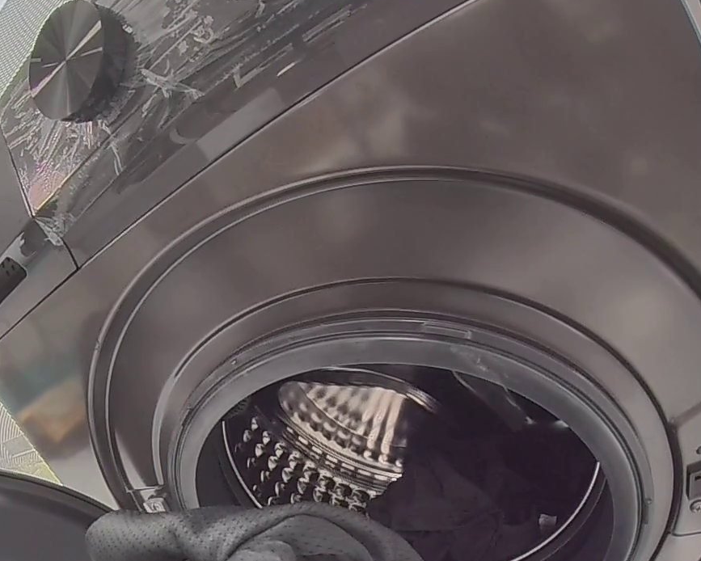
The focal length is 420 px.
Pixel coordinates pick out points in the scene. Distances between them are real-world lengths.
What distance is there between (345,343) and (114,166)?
0.470ft

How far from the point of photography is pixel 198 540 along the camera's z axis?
0.065m

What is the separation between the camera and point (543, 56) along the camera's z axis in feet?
0.484

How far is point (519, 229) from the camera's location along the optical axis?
0.573 ft

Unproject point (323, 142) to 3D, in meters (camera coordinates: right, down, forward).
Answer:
(-0.009, -0.056, 0.171)

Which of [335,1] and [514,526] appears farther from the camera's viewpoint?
[514,526]

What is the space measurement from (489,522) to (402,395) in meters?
0.206

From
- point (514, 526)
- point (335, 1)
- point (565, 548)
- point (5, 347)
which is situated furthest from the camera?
point (514, 526)

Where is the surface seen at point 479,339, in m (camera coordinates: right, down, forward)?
(0.059, 0.026, 0.194)

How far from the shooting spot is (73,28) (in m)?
0.156

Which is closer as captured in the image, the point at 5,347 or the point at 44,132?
the point at 44,132

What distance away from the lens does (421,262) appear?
18.9 centimetres

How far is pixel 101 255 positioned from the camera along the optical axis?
0.676ft

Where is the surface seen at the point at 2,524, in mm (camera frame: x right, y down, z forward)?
(-243, 177, 200)

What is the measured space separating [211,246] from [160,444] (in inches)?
6.39

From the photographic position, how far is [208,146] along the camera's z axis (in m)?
0.175

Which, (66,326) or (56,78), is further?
(66,326)

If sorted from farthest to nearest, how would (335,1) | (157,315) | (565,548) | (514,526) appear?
(514,526) > (565,548) > (157,315) > (335,1)

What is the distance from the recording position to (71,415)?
10.46 inches

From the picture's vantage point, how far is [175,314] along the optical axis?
0.219 metres

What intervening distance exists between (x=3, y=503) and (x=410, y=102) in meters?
0.355

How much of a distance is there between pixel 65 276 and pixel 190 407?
11.5cm

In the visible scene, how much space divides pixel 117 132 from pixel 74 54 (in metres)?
0.045
